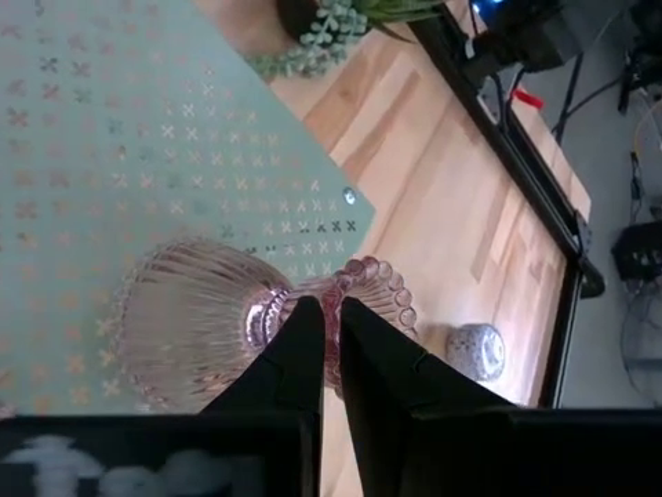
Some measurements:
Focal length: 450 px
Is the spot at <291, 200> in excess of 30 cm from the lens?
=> Nope
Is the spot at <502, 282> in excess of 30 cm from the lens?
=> Yep
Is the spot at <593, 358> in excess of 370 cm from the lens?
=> Nope
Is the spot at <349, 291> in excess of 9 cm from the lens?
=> Yep
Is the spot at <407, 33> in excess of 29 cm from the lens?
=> Yep
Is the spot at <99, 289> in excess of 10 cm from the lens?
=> Yep
